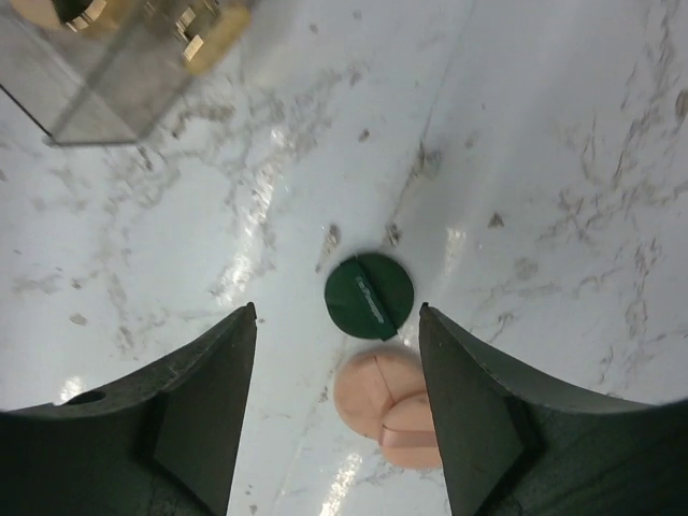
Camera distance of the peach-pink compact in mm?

239

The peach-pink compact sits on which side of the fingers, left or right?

right

